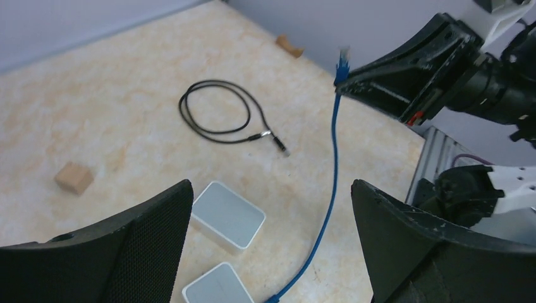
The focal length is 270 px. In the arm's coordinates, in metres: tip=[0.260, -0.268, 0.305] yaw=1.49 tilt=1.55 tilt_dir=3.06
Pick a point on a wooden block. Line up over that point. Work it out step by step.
Wooden block: at (73, 178)
Spot straight below the gripper: (218, 292)
Gap right in the picture ≈ -0.214 m
Gap up in the picture ≈ 0.122 m
Picture right, in the arm's axes = (cos(yaw), sin(yaw)) = (cos(1.49), sin(1.49)) = (0.081, 0.997)
Picture up, in the arm's axes = (-sin(yaw), cos(yaw)) = (-0.997, 0.081)
Move = gap right × picture right + gap up × picture up = -0.214 × (0.081, 0.997) + 0.122 × (-0.997, 0.081) = (-0.139, -0.203) m
Target = tip + move = (0.260, -0.268) + (-0.139, -0.203) = (0.121, -0.471) m
Distance to move = √((-0.139)² + (-0.203)²) = 0.246 m
Lined up before moving (within 0.02 m)? 0.246 ≥ 0.02, so no
